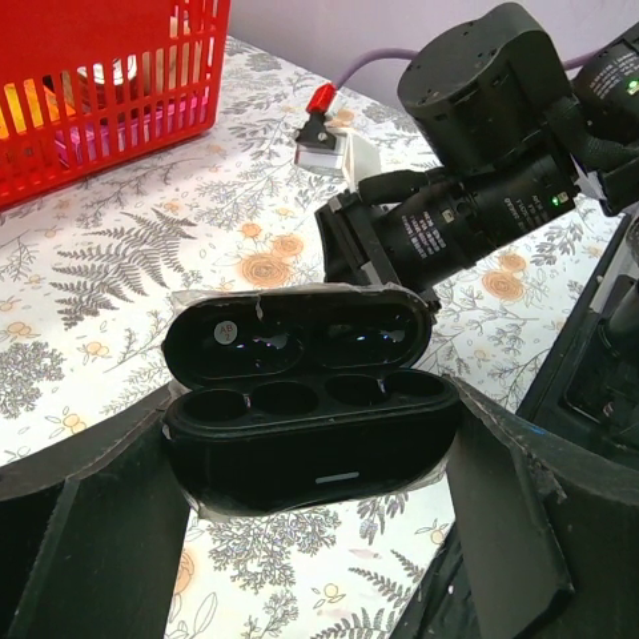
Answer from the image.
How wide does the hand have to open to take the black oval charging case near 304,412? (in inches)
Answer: 2.5 in
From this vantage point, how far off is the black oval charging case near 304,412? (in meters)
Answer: 0.113 m
